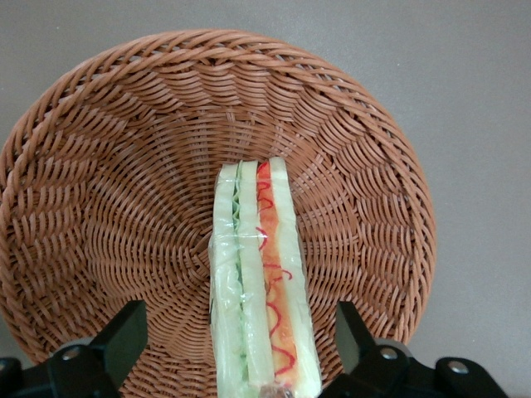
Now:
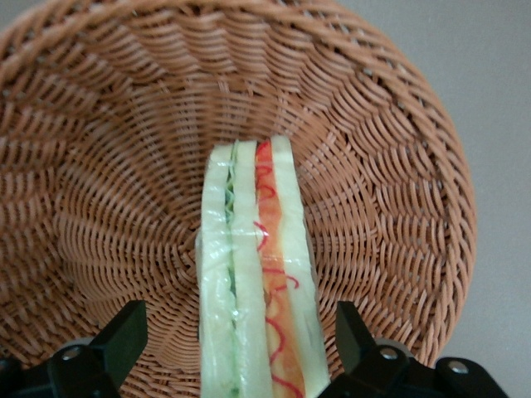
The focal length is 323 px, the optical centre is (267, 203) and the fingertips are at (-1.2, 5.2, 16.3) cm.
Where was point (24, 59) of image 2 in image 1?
[77, 98]
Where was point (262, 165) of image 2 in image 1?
[262, 181]
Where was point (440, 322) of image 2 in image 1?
[409, 311]
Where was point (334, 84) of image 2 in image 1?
[321, 117]
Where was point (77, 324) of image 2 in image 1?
[99, 318]
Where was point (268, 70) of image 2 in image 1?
[267, 104]
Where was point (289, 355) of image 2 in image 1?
[285, 328]
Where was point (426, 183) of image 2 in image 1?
[395, 197]
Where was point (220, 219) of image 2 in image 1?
[229, 224]
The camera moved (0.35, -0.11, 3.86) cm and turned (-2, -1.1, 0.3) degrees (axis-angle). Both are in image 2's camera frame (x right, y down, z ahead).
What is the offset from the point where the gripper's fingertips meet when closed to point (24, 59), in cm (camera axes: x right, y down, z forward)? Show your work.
Same point in image 1: (77, 98)
Lens distortion: small
Without the rotation = (77, 98) rotated by (2, 1.1, -0.3) degrees = (82, 88)
Shift in x = 82 - 24 = 58 px
Pixels from centre = 82 - 267 = -185 px
Depth = (focal length · move right - pixels from centre · move ahead) / shift = (323 · 0.35 - (-185) · 3.86) / 58 = (113.05 - (-714.1)) / 58 = 827.15 / 58 = 14.3 cm
Right of the camera = (x - centre x) · depth / focal length = (24 - 267) · 14.3 / 323 = -10.8 cm
Down from the camera = (y - centre y) · depth / focal length = (59 - 203) · 14.3 / 323 = -6.4 cm
From the fingertips = (right, down, depth) - fingertips = (-10.8, -6.4, 14.3) - (-1.2, 5.2, 16.3) = (-9.6, -11.6, -2.0) cm
Between the fingers? no
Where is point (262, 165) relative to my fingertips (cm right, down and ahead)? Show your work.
Same point in image 1: (262, 181)
Lens distortion: small
Without the rotation = (262, 181) rotated by (2, 1.1, -0.3) degrees = (268, 170)
Shift in x = 268 - 262 = 6 px, too small to triangulate
Estimated depth ≈ 16.6 cm
Right of the camera = (x - centre x) · depth / focal length = (262 - 267) · 16.6 / 323 = -0.3 cm
Down from the camera = (y - centre y) · depth / focal length = (165 - 203) · 16.6 / 323 = -2.0 cm
From the fingertips = (right, down, depth) - fingertips = (-0.3, -2.0, 16.6) - (-1.2, 5.2, 16.3) = (0.9, -7.2, 0.3) cm
Between the fingers? no
